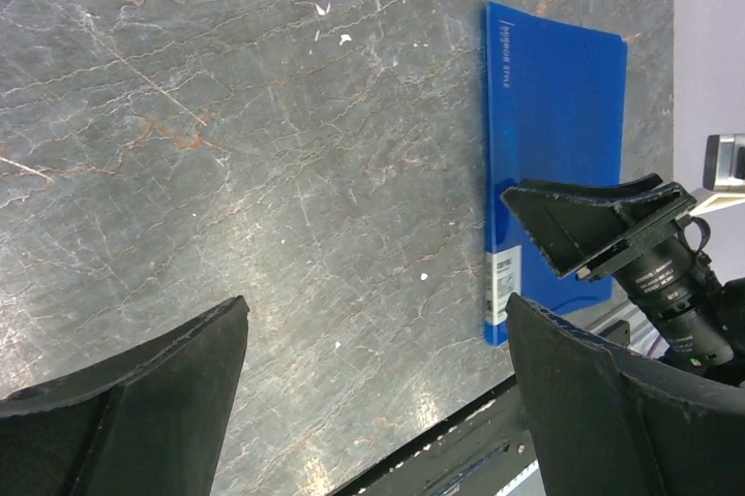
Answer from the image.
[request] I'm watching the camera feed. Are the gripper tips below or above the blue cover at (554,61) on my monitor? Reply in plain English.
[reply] In the photo, the gripper tips are below the blue cover at (554,61).
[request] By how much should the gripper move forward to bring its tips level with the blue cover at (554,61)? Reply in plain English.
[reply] It's 13.9 inches.
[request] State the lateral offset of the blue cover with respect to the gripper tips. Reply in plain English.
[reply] Roughly 7.0 inches to the right for the blue cover.
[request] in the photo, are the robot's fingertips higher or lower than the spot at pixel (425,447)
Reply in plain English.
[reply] The robot's fingertips are higher in the photo.
